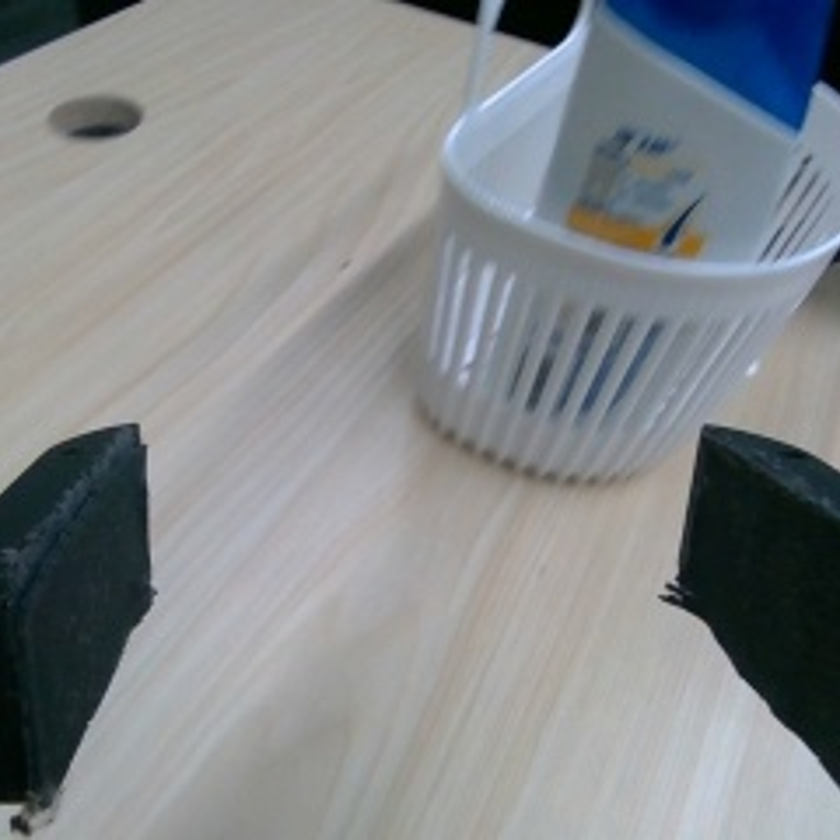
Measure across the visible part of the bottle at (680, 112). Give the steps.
Real size: about 5.6 cm
Endpoints: (571, 87), (796, 140)
Apparent size = sqrt((796 - 571)^2 + (140 - 87)^2) = 231 px
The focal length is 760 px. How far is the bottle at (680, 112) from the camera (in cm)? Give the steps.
Depth = focal length * real size / apparent size = 760 * 5.6 / 231 = 18.4 cm
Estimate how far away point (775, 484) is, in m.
0.078
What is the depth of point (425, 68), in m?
0.470
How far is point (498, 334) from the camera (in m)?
0.234
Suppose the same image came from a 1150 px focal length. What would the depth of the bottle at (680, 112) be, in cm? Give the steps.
Depth = focal length * real size / apparent size = 1150 * 5.6 / 231 = 27.9 cm
